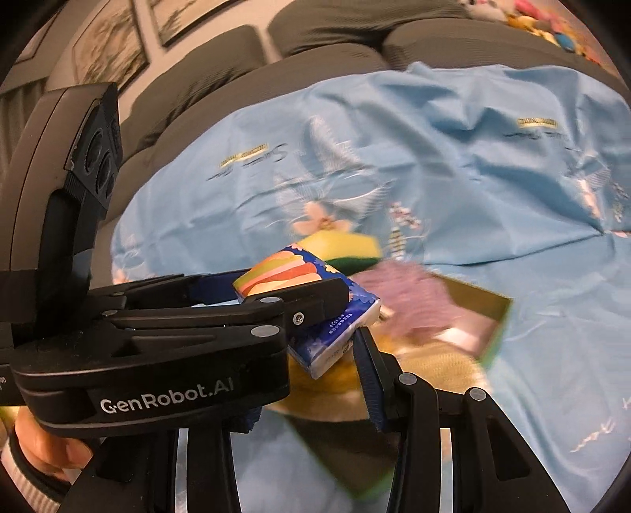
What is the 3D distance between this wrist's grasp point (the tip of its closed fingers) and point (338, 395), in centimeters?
6.3

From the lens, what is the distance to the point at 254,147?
0.380 metres

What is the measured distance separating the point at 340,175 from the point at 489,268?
275mm

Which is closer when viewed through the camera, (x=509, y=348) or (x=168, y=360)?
(x=168, y=360)

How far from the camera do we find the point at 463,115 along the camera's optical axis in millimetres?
272

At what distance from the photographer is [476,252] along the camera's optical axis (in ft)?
1.059

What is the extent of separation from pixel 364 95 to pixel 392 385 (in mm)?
361

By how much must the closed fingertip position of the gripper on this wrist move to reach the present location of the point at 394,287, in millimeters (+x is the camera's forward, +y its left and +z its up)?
(58, -64, 22)

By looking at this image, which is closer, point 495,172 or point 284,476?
point 284,476

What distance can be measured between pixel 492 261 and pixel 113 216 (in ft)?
3.661

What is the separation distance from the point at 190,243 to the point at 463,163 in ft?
1.747

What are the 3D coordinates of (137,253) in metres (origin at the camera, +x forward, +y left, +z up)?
(0.521, 0.467, 0.041)

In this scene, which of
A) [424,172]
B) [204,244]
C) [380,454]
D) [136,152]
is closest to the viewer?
[380,454]

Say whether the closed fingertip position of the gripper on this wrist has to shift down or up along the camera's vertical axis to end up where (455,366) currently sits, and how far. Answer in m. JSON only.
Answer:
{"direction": "down", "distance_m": 0.027}

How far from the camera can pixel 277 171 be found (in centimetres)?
36.7

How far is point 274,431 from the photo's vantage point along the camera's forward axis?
21.4cm

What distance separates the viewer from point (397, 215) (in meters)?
0.347

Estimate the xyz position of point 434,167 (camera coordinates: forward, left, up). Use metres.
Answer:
(0.296, -0.172, 0.145)

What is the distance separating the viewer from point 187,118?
1.724 feet

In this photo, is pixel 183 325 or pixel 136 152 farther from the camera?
pixel 136 152

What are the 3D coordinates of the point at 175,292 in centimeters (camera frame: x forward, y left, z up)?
(12.1, 7.8, -1.3)

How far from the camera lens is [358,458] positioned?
16.2cm

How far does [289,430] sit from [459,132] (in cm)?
47.9

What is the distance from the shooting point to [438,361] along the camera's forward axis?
0.459 ft

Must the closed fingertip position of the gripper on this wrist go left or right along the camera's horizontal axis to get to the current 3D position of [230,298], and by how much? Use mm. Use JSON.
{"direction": "left", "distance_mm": 53}

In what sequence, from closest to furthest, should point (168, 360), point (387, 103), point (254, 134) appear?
point (168, 360), point (387, 103), point (254, 134)
